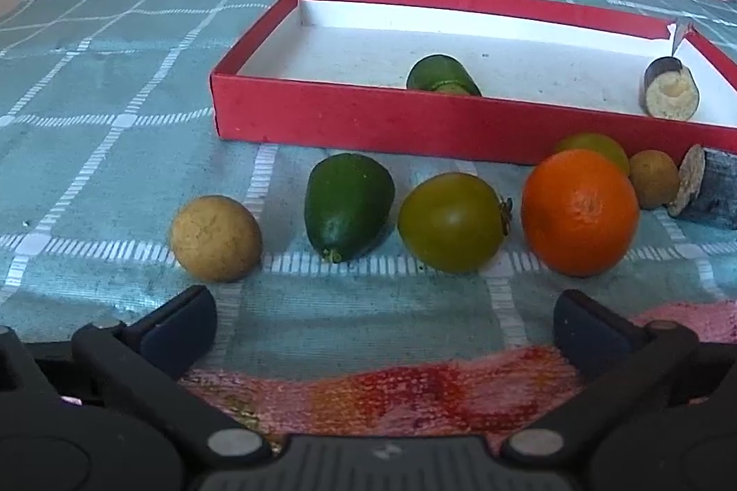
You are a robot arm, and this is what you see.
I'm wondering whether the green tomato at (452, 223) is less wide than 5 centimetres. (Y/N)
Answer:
Y
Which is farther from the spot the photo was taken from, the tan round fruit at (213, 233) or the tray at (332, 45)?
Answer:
tray
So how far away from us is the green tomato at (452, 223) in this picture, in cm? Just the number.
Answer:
16.3
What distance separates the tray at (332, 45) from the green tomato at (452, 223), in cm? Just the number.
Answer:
22.1
